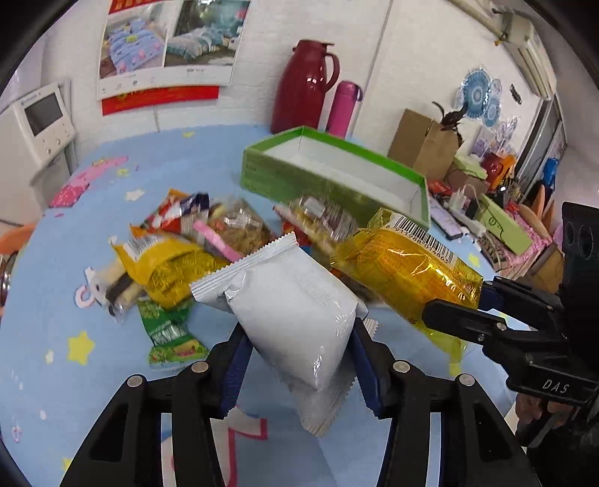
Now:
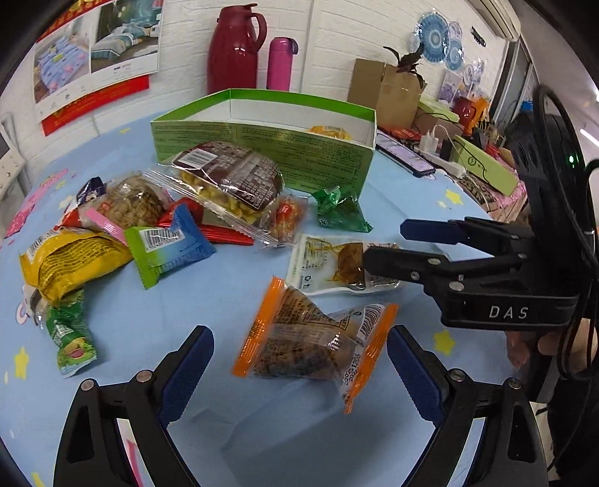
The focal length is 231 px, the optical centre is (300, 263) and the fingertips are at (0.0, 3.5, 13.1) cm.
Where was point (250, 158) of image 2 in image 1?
[344, 215]
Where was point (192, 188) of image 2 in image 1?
[309, 230]
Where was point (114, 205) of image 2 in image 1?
[230, 228]
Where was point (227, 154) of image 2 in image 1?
[330, 208]
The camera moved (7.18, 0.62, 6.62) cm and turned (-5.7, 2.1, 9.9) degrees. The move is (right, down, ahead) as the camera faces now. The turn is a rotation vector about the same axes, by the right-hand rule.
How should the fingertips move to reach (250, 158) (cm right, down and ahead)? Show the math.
Match in image 1: (344, 215)
Lens distortion: too large to triangulate
Depth ≈ 17.7 cm
Right of the camera ≈ -4.2 cm
Down from the camera ≈ -8.8 cm
From the fingertips = (right, down, depth) − fingertips = (-4.2, -8.8, 17.7) − (0.0, 3.5, 13.1) = (-4.2, -12.3, 4.6) cm
Between the fingers? no
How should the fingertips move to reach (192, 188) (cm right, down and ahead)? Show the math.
Match in image 1: (309, 230)
Lens distortion: too large to triangulate
Depth ≈ 13.7 cm
Right of the camera ≈ -7.2 cm
Down from the camera ≈ -5.0 cm
From the fingertips = (right, down, depth) − fingertips = (-7.2, -5.0, 13.7) − (0.0, 3.5, 13.1) = (-7.2, -8.5, 0.6) cm
Between the fingers? no
